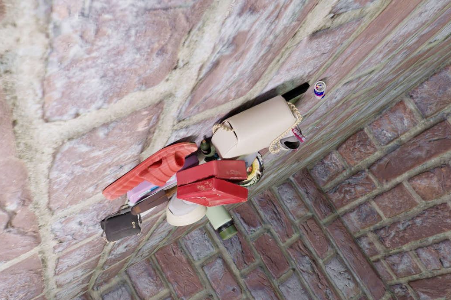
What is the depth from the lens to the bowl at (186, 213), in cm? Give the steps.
Opposite edges: (166, 211), (206, 211)
Real span across the view ≈ 14.4 cm
Apparent span = 206 − 166 = 40 px
Focal length ≈ 400 px
Distance from the camera = focal length × real span / apparent span = 400 × 14.4 / 40 = 144.0 cm
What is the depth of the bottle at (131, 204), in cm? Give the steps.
Opposite edges: (120, 210), (151, 195)
Real span across the view ≈ 10.0 cm
Apparent span = √((151 − 120)² + (210 − 195)²) = 34 px
Distance from the camera = focal length × real span / apparent span = 400 × 10.0 / 34 = 117.6 cm
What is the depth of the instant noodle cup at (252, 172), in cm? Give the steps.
Opposite edges: (260, 153), (238, 184)
Real span across the view ≈ 12.7 cm
Apparent span = √((260 − 238)² + (184 − 153)²) = 38 px
Distance from the camera = focal length × real span / apparent span = 400 × 12.7 / 38 = 133.7 cm
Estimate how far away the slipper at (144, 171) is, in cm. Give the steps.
Opposite edges: (112, 200), (194, 142)
Real span across the view ≈ 23.4 cm
Apparent span = √((194 − 112)² + (200 − 142)²) = 100 px
Distance from the camera = focal length × real span / apparent span = 400 × 23.4 / 100 = 93.6 cm
